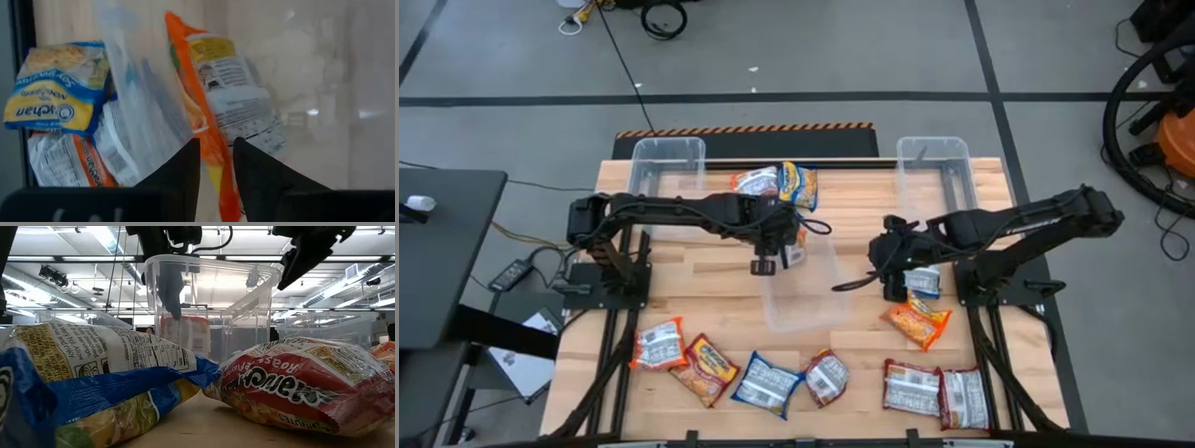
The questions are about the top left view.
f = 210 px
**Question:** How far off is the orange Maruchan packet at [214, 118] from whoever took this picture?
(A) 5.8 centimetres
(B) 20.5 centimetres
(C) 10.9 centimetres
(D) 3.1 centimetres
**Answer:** C

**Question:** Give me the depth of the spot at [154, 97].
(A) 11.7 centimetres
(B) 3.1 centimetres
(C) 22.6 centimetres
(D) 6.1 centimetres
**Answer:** C

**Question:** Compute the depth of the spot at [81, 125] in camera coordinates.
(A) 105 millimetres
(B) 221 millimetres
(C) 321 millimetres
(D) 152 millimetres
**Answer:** B

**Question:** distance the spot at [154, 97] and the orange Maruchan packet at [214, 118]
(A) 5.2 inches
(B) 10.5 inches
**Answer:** A

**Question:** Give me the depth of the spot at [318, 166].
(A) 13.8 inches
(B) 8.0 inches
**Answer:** B

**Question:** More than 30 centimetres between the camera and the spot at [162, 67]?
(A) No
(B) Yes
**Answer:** A

